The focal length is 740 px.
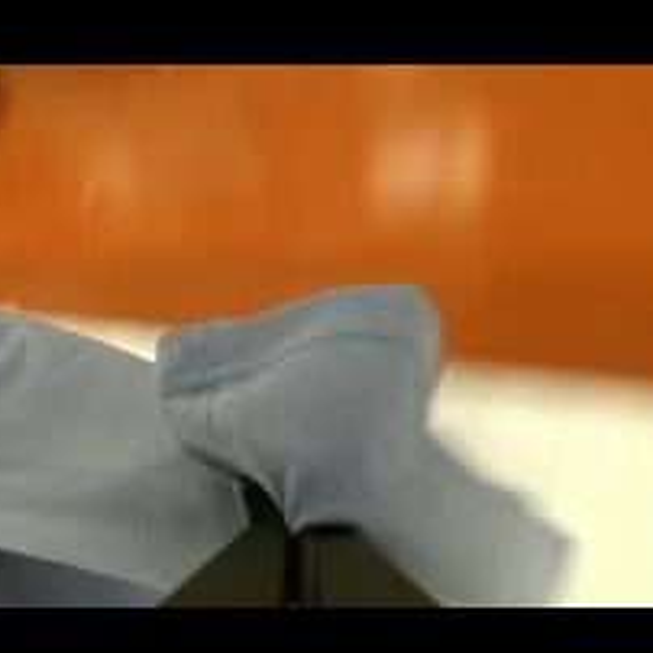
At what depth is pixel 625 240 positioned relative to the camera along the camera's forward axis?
698 mm

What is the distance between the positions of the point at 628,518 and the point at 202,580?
538 mm

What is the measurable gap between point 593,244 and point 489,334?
0.12 metres

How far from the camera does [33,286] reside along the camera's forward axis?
92.9 centimetres

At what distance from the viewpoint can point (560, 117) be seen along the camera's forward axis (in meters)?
0.74

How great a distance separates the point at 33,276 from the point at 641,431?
72.1 cm

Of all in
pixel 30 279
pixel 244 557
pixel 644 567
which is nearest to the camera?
pixel 244 557

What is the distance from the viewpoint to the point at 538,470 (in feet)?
2.08

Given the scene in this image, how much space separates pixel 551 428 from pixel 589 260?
0.17m

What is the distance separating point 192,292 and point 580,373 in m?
0.43

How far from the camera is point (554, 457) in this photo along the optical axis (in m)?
0.64

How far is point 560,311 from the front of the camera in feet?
2.30

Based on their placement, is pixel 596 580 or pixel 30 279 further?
pixel 30 279

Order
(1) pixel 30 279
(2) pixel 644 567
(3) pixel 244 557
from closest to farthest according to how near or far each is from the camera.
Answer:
(3) pixel 244 557
(2) pixel 644 567
(1) pixel 30 279

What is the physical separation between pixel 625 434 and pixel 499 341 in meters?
0.14

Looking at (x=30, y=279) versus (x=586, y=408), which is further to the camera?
(x=30, y=279)

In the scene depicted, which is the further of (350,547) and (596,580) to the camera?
(596,580)

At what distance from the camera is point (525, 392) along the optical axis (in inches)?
26.63

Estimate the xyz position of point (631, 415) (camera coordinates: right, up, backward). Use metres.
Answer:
(0.259, -0.076, -0.640)

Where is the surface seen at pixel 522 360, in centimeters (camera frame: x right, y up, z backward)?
(18.0, -3.2, -69.4)

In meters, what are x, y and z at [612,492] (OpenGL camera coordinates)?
(0.232, -0.136, -0.608)

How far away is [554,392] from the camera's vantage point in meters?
0.67

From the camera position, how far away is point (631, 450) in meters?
0.62
